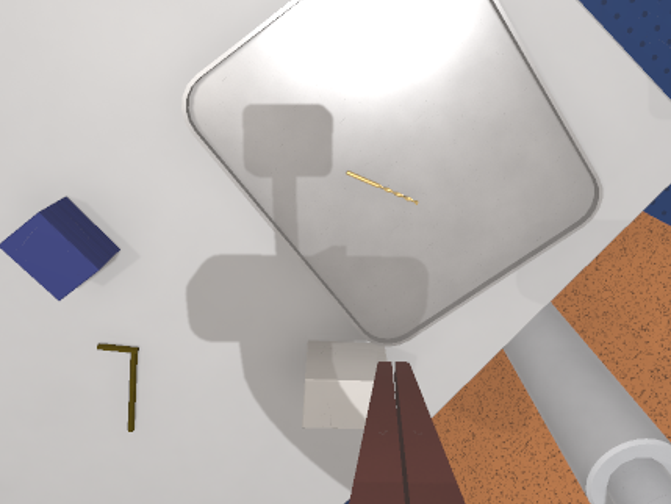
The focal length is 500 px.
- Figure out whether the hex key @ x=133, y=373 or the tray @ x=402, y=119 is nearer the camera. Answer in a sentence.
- That's the tray.
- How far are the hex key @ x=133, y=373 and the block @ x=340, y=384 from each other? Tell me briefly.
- Looks like 16.8 centimeters.
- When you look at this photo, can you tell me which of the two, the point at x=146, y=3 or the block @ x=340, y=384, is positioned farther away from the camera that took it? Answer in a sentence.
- It's the block @ x=340, y=384.
